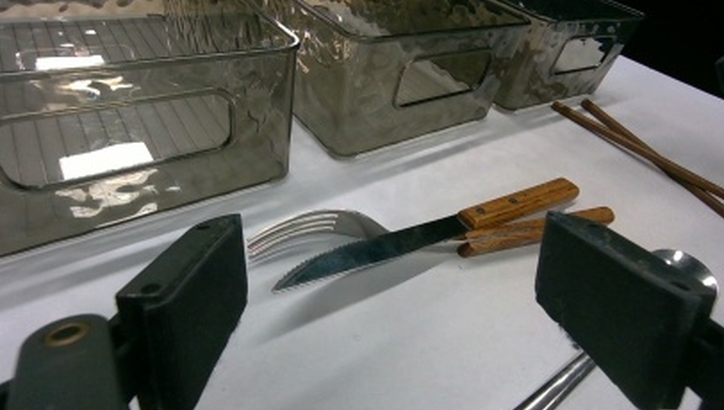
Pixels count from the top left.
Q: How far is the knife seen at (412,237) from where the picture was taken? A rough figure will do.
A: 0.18 m.
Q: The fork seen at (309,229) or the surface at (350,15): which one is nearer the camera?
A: The fork seen at (309,229).
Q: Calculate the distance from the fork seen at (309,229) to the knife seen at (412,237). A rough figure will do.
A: 0.05 m.
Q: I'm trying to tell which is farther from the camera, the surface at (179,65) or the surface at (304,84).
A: The surface at (304,84).
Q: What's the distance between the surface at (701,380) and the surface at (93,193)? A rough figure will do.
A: 0.19 m.
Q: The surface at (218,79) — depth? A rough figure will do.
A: 0.16 m.
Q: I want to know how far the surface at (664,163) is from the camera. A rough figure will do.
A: 0.30 m.
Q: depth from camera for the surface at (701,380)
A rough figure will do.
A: 0.06 m.
